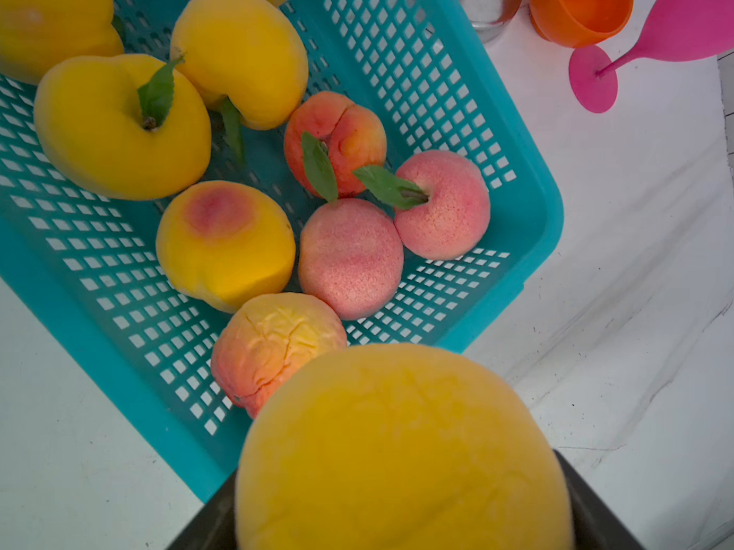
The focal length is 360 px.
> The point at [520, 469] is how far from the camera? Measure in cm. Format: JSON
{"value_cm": 6.4}
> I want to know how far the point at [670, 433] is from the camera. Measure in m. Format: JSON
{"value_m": 0.405}
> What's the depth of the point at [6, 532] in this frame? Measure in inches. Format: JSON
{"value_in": 9.4}
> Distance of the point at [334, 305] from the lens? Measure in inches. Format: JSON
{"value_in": 9.1}
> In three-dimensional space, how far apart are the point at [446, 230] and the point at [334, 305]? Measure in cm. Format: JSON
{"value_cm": 8.5}
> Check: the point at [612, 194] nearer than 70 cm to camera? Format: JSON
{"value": true}
